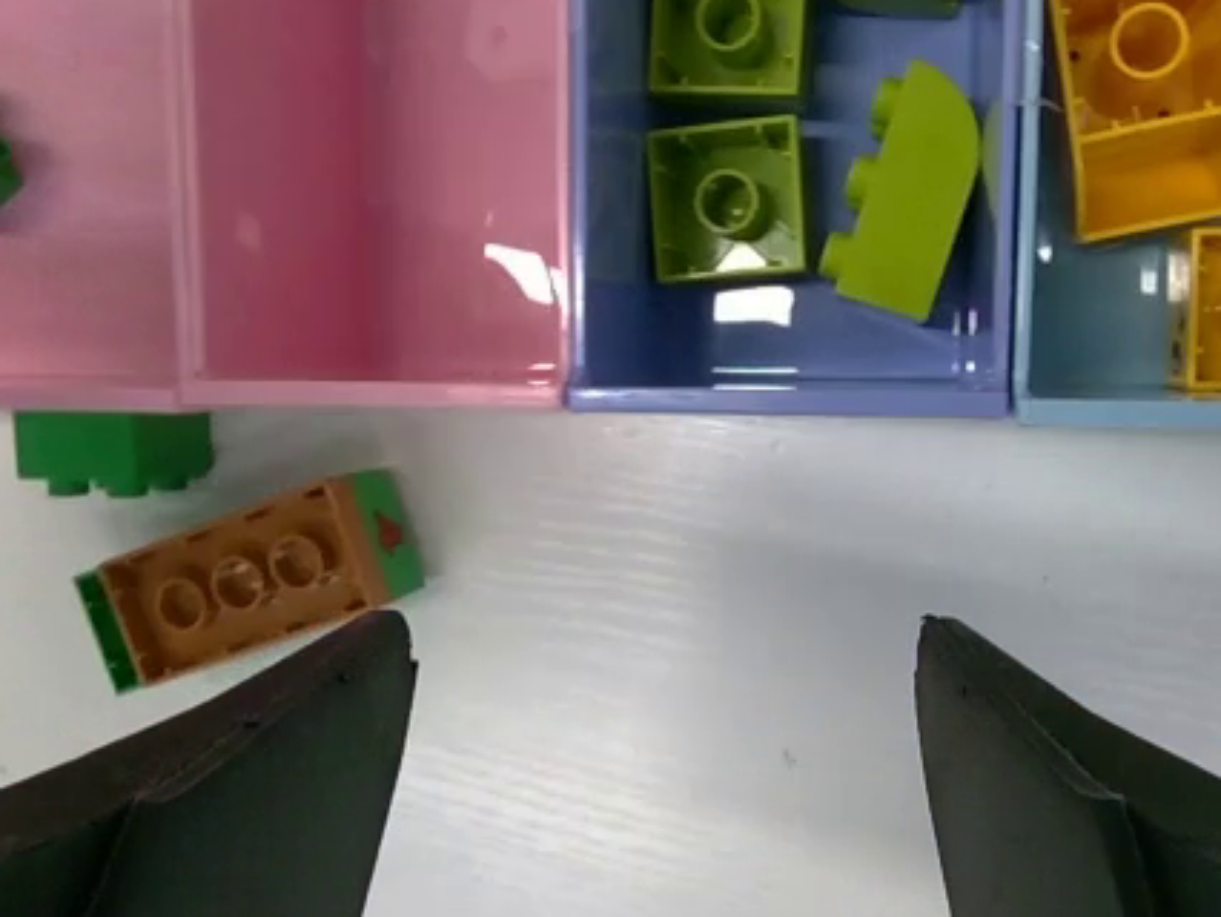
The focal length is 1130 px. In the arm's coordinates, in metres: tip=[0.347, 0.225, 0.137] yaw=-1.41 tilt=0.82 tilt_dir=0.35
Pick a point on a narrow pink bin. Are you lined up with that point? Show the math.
Narrow pink bin: pixel (270, 64)
Going straight down, the gripper lands at: (780, 544)
Error right in the picture ≈ -0.099 m
Error up in the picture ≈ 0.101 m
Picture right, in the arm's axes = (cos(yaw), sin(yaw)) = (cos(-1.41), sin(-1.41)) = (0.160, -0.987)
Picture up, in the arm's axes = (-sin(yaw), cos(yaw)) = (0.987, 0.160)
Move = error right * picture right + error up * picture up = -0.099 * (0.160, -0.987) + 0.101 * (0.987, 0.160) = (0.084, 0.114) m
Target = tip + move = (0.347, 0.225) + (0.084, 0.114) = (0.431, 0.339) m
Length of the move = sqrt(0.084^2 + 0.114^2) = 0.142 m
Lined up (within 0.02 m)? 0.142 >= 0.02, so no
